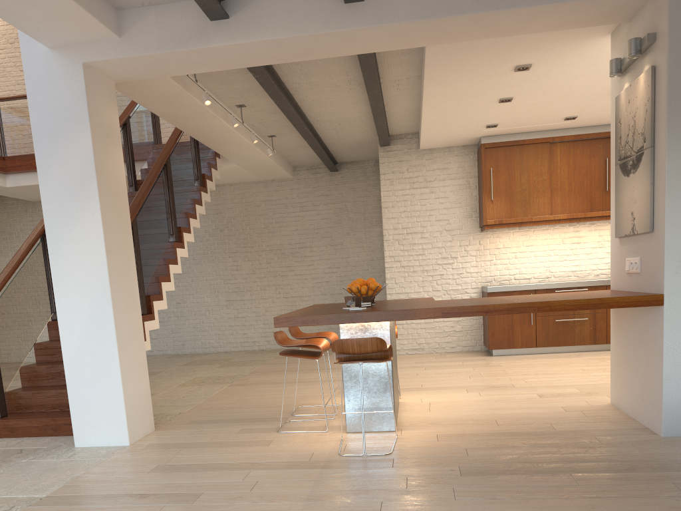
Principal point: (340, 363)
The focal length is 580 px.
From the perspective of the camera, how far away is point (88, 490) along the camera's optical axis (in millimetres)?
3466

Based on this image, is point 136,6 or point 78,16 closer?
point 78,16

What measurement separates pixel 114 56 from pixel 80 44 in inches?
10.2

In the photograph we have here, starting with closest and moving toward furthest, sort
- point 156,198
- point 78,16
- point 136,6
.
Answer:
1. point 78,16
2. point 136,6
3. point 156,198

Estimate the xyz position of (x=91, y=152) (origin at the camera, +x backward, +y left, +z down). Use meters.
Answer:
(-4.10, 1.76, -1.49)

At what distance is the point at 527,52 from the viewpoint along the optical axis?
4.59 m

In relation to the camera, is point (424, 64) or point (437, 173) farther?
point (437, 173)

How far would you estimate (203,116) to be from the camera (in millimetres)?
5863

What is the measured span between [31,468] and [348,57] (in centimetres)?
417

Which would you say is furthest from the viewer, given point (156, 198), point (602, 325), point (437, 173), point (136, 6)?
point (437, 173)

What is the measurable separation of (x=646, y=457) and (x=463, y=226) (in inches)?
205

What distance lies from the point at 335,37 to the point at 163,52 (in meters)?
1.17

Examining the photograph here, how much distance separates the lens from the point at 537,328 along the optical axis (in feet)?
24.6

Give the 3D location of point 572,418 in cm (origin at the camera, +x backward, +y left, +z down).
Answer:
(-432, -173, 41)

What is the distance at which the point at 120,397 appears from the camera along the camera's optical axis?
436cm

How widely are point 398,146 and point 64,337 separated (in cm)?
537

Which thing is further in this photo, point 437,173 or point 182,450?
point 437,173

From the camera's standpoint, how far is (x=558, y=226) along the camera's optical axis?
784cm

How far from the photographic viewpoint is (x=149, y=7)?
3901mm

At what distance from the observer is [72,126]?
409 centimetres

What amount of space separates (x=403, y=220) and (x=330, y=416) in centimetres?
410

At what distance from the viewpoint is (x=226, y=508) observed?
3030mm

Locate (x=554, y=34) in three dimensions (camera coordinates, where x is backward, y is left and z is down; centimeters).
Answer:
(-425, -157, -241)
